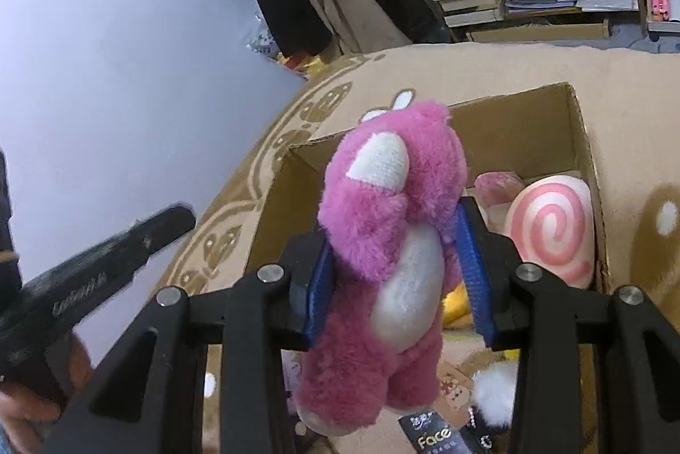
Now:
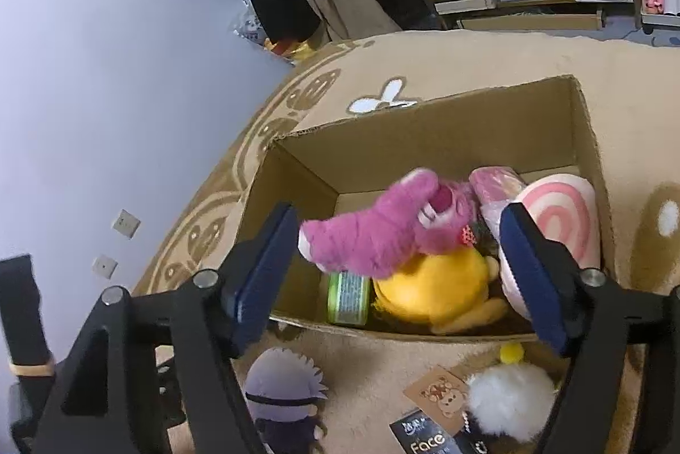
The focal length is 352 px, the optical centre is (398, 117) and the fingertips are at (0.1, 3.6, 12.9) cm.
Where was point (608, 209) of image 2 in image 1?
[601, 209]
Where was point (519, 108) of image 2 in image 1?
[519, 115]
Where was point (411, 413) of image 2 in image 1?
[419, 408]
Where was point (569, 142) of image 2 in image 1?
[569, 147]
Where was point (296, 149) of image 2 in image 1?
[310, 156]
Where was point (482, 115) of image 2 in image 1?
[485, 123]
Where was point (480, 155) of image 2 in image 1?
[485, 161]
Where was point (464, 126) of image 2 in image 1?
[469, 134]
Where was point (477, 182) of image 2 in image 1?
[481, 186]
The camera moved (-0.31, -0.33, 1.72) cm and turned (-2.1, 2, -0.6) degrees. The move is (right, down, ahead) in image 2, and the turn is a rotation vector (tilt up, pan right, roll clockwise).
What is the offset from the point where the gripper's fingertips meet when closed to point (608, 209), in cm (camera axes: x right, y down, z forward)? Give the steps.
Same point in image 1: (601, 209)
Lens distortion: too large to triangulate
Depth by eye ~ 13.6 cm
Right of the camera ~ 9.6 cm
Down from the camera ~ 4.2 cm
Offset = (right, down, depth) - fingertips = (9.6, 4.2, 13.6) - (0.1, 3.6, 12.9) = (9.5, 0.6, 0.7) cm
Between the fingers? no
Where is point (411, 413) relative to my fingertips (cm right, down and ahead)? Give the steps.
Same point in image 1: (419, 408)
Lens distortion: too large to triangulate
Depth by eye ~ 17.9 cm
Right of the camera ~ 0.9 cm
Down from the camera ~ 20.6 cm
Offset = (right, down, depth) - fingertips = (0.9, 20.6, 17.9) - (0.1, 3.6, 12.9) = (0.8, 17.0, 5.0) cm
Between the fingers? no
